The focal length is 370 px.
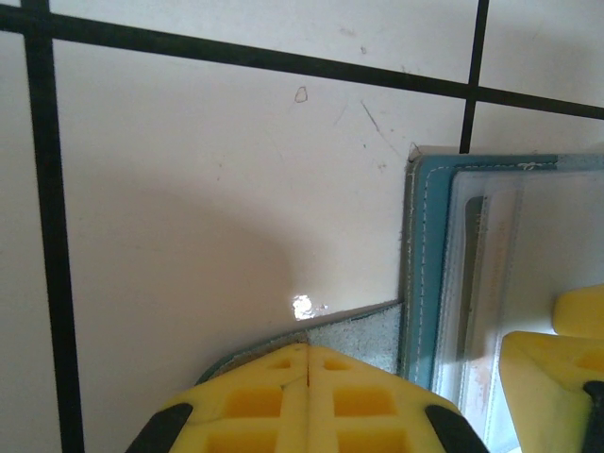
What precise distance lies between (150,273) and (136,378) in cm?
2.4

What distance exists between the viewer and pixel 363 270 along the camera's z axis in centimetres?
9.9

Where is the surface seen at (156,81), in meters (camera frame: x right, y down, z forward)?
(-0.027, -0.027, 0.069)

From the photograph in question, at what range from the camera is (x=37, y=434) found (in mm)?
73

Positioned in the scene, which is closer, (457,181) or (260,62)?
(260,62)

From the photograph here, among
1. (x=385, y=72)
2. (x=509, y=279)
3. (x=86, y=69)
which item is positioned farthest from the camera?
(x=509, y=279)

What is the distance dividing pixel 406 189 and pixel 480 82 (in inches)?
1.48

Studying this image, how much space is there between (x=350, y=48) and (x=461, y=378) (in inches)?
3.86

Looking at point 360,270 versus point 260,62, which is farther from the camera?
point 360,270

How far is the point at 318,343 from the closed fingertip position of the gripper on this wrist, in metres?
0.006

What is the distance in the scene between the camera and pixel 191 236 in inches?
3.06

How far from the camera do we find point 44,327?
6.9cm

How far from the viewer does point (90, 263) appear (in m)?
0.07

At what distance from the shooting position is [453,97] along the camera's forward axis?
100 millimetres

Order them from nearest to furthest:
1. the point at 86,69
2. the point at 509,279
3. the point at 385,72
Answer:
the point at 86,69, the point at 385,72, the point at 509,279

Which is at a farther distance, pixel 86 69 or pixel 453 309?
pixel 453 309

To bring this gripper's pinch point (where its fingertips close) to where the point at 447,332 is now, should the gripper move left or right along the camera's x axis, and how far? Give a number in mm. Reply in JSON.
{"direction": "right", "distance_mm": 41}

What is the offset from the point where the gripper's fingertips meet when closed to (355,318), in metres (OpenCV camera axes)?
(0.013, -0.010, 0.006)

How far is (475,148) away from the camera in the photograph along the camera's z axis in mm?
107

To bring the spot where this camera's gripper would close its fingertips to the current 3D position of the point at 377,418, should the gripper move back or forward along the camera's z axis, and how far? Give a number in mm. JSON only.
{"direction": "back", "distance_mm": 33}

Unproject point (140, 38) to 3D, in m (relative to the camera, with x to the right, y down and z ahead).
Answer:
(-0.029, -0.034, 0.066)

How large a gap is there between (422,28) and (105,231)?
8.6 centimetres

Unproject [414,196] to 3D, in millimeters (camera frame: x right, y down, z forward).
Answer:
(30, -8, 98)

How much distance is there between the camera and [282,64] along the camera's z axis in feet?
0.26

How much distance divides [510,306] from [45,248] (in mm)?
122

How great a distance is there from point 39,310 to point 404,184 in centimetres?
8.6

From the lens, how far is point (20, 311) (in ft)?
0.22
